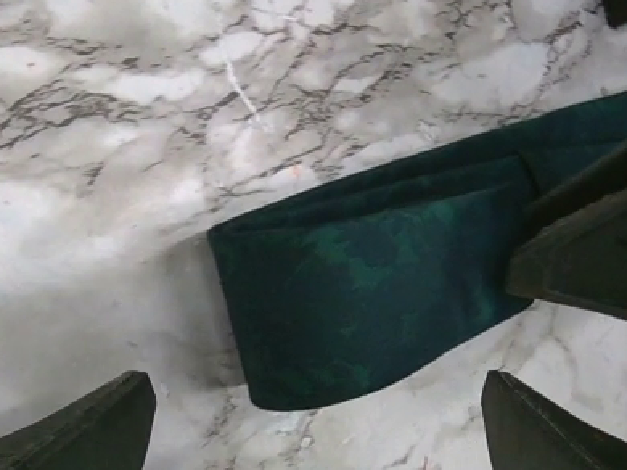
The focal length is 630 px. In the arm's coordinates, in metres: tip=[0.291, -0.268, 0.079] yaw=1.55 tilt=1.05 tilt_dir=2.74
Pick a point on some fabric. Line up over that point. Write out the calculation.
Fabric: at (367, 274)
Spot straight below the gripper: (241, 378)
Offset right in the image ≈ 0.025 m
Offset up in the image ≈ 0.030 m
Image right, in the arm's axes = (cos(yaw), sin(yaw)) = (cos(1.55), sin(1.55)) = (0.021, 1.000)
Image up, in the arm's axes = (-sin(yaw), cos(yaw)) = (-1.000, 0.021)
Move = offset right · image right + offset up · image up = 0.025 · (0.021, 1.000) + 0.030 · (-1.000, 0.021) = (-0.029, 0.026) m
Goal = tip + move = (0.291, -0.268) + (-0.029, 0.026) = (0.262, -0.242) m
Length of the move = √((-0.029)² + 0.026²) = 0.039 m
Lined up before moving (within 0.02 m)? 0.039 ≥ 0.02, so no
